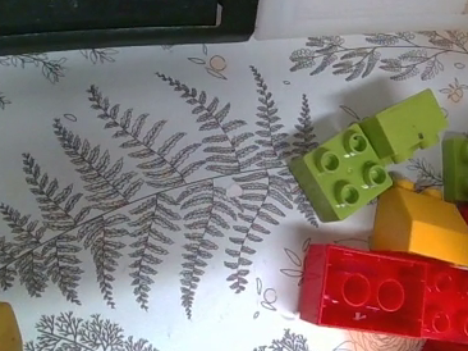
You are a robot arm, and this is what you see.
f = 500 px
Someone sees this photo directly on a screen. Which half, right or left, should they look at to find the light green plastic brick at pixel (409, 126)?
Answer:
Right
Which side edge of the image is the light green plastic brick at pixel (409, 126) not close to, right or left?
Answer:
Left
